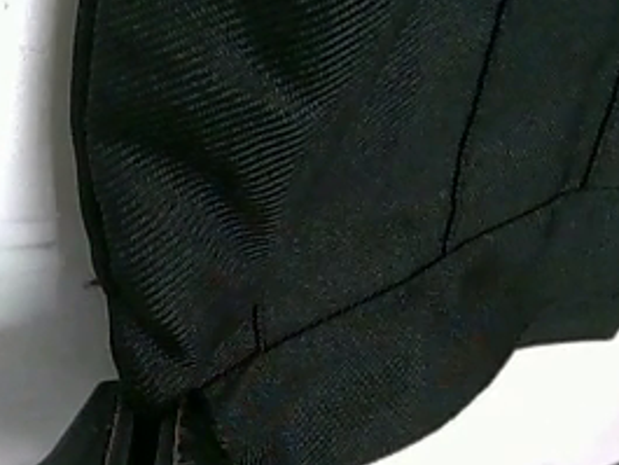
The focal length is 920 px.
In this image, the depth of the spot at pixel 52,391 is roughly 150 mm.
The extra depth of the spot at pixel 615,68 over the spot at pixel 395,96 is 49 mm.
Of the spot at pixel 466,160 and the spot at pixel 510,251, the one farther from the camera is the spot at pixel 510,251.
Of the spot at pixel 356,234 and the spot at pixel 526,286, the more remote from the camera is the spot at pixel 526,286.
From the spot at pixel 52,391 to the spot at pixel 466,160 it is 93 mm.
